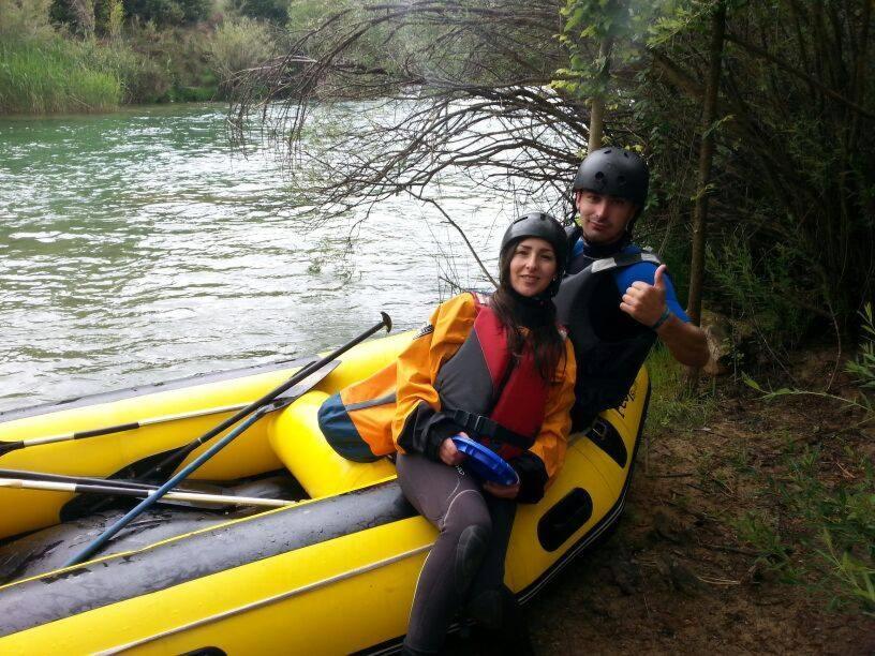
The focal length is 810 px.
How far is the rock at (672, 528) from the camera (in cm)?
328.5
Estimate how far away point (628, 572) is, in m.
3.020
